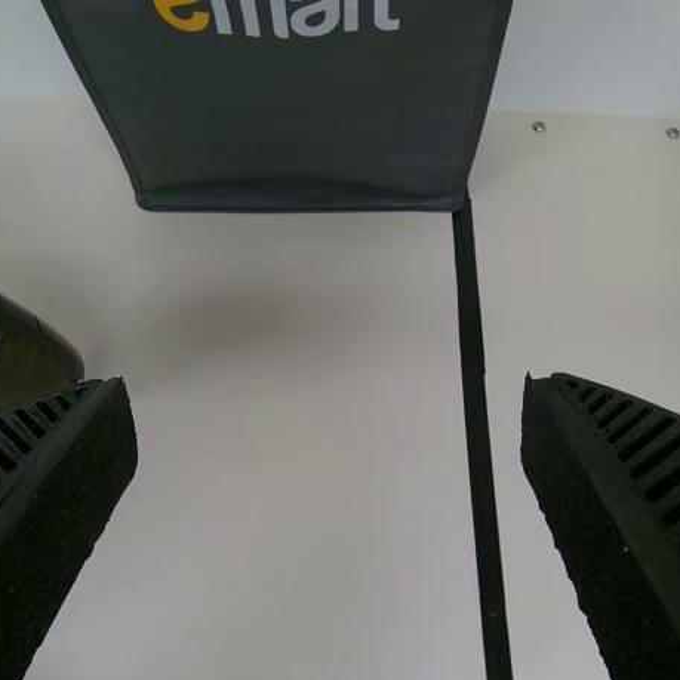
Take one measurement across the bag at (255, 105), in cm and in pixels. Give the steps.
True span: about 28.8 cm
Opposite edges: (97, 105), (486, 105)
Span in pixels = 486 - 97 = 389 px
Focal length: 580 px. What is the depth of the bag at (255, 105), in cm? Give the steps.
Depth = focal length * true span / span in pixels = 580 * 28.8 / 389 = 42.9 cm
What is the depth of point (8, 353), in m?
0.315
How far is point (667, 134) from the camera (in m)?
0.592
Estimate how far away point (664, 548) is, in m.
0.071
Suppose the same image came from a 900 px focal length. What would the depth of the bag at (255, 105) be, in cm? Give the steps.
Depth = focal length * true span / span in pixels = 900 * 28.8 / 389 = 66.6 cm
